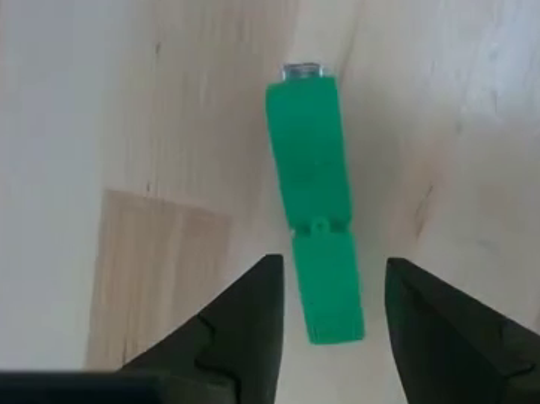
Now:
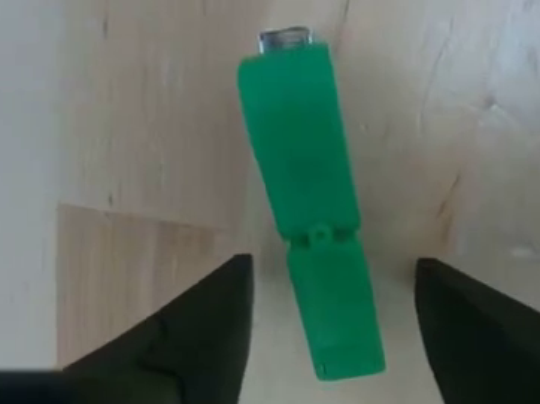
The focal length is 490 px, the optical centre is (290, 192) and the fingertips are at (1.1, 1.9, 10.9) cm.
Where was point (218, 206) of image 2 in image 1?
[236, 197]
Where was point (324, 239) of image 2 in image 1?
[322, 229]
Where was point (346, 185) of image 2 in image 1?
[343, 186]
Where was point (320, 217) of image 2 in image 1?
[321, 212]
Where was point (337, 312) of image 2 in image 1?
[329, 287]
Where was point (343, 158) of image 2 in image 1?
[343, 165]
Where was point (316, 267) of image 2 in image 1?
[315, 251]
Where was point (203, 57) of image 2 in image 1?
[236, 75]
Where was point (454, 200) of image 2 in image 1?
[427, 204]
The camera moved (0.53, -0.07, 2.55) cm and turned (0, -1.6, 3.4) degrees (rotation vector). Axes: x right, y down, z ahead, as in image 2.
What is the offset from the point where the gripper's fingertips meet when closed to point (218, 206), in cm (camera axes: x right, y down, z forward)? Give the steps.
Same point in image 1: (236, 197)
Lens distortion: small
Without the rotation = (236, 197) rotated by (0, 1.6, -3.4) degrees = (250, 200)
Shift in x = 250 - 218 = 32 px
Pixels from centre = 250 - 290 = -40 px
Depth = (focal length × move right - pixels from centre × move ahead) / shift = (490 × 0.53 - (-40) × 2.55) / 32 = (259.7 - (-102)) / 32 = 361.7 / 32 = 11.3 cm
Right of the camera = (x - centre x) × depth / focal length = (218 - 290) × 11.3 / 490 = -1.7 cm
Down from the camera = (y - centre y) × depth / focal length = (206 - 192) × 11.3 / 490 = 0.3 cm
Offset = (right, down, depth) - fingertips = (-1.7, 0.3, 11.3) - (1.1, 1.9, 10.9) = (-2.8, -1.6, 0.4) cm
Is that point where the fingertips would close? maybe
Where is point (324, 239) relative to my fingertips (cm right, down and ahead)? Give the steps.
Same point in image 1: (322, 229)
Lens distortion: small
Without the rotation = (322, 229) rotated by (0, 1.6, -3.4) degrees = (338, 227)
Shift in x = 338 - 324 = 14 px
Pixels from centre = 338 - 290 = 48 px
Depth = (focal length × move right - pixels from centre × move ahead) / shift = (490 × 0.53 - 48 × 2.55) / 14 = (259.7 - 122.4) / 14 = 137.3 / 14 = 9.8 cm
Right of the camera = (x - centre x) × depth / focal length = (324 - 290) × 9.8 / 490 = 0.7 cm
Down from the camera = (y - centre y) × depth / focal length = (239 - 192) × 9.8 / 490 = 0.9 cm
Offset = (right, down, depth) - fingertips = (0.7, 0.9, 9.8) - (1.1, 1.9, 10.9) = (-0.4, -1.0, -1.1) cm
Is that point where the fingertips would close? maybe
